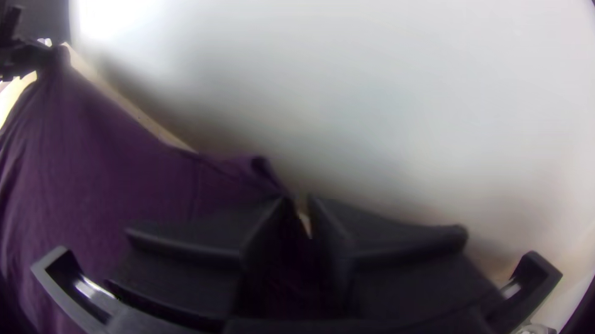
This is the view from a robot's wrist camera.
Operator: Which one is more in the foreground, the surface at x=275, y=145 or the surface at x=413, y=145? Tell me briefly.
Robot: the surface at x=413, y=145
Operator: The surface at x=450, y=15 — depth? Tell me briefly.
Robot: Somewhere near 4.6in.
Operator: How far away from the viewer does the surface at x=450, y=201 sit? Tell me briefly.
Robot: About 9.4in from the camera.
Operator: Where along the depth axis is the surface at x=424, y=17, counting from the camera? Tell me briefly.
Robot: Roughly 5.1in from the viewpoint.
